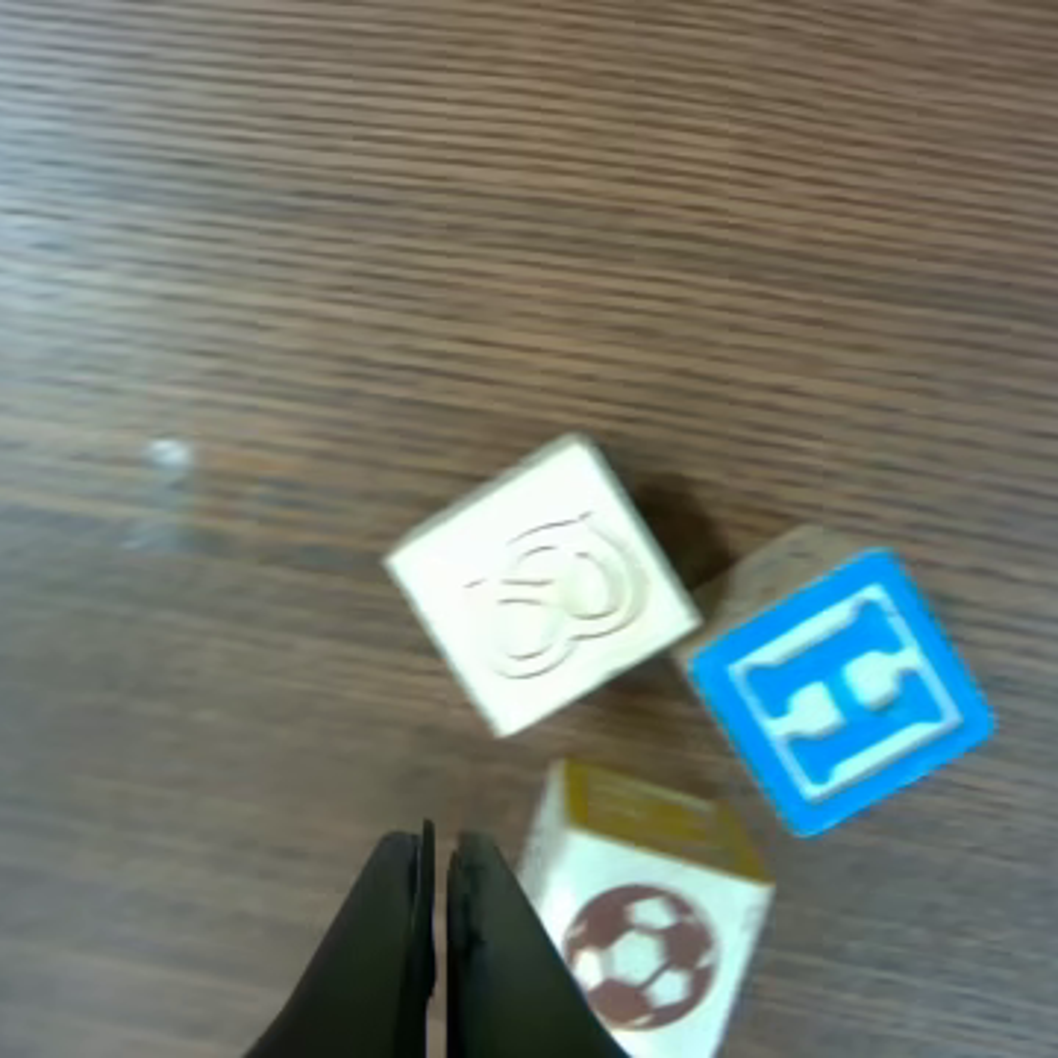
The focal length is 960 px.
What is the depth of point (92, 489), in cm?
16.0
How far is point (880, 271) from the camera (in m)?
0.15
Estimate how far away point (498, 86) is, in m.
0.15
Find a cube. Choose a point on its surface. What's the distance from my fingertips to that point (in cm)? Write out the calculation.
Where the fingertips would meet: at (435, 877), depth ≈ 9.5 cm
Cube: at (536, 574), depth ≈ 12.5 cm
Ahead = object depth - fingertip depth = 12.5 - 9.5 = 3.0 cm
Right of the fingertips ≈ 1.3 cm
Down from the fingertips ≈ -2.9 cm
Straight-line distance = √(ahead² + right² + down²) = √(3.0² + 1.3² + (-2.9)²) = 4.4 cm
